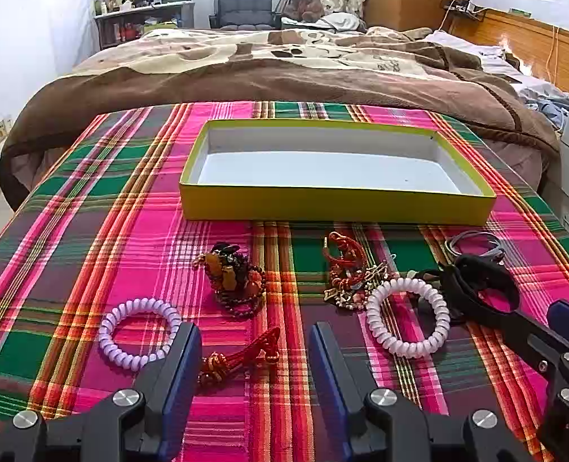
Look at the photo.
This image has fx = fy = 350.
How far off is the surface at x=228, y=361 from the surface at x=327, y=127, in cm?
Approx. 29.8 cm.
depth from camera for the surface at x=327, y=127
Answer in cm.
Approx. 38.8 cm.
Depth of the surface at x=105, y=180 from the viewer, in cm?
Approx. 33.1 cm.
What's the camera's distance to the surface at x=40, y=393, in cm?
Approx. 14.5 cm.
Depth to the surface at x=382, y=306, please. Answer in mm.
Approx. 219 mm.
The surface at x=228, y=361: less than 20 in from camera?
Yep.
